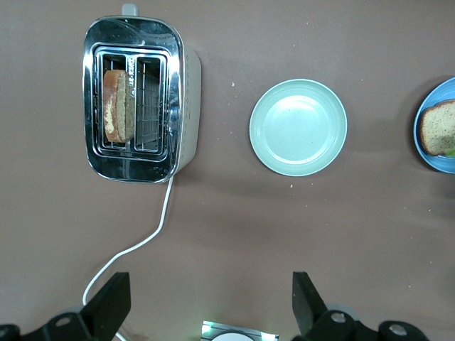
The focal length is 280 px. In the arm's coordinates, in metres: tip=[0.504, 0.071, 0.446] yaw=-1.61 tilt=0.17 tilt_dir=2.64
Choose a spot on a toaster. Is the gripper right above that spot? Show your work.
Toaster: at (146, 47)
Spot straight below the gripper: (240, 153)
Error right in the image: about -0.127 m
Error up in the image: about 0.185 m
Image right, in the arm's axes = (cos(yaw), sin(yaw)) = (cos(-1.61), sin(-1.61)) = (-0.039, -0.999)
Image up, in the arm's axes = (-sin(yaw), cos(yaw)) = (0.999, -0.039)
Move = error right * image right + error up * image up = -0.127 * (-0.039, -0.999) + 0.185 * (0.999, -0.039) = (0.190, 0.120) m
Target = tip + move = (0.504, 0.071) + (0.190, 0.120) = (0.694, 0.191) m
Length of the move = sqrt(0.190^2 + 0.120^2) = 0.225 m
Lined up (within 0.02 m)? 0.225 >= 0.02, so no
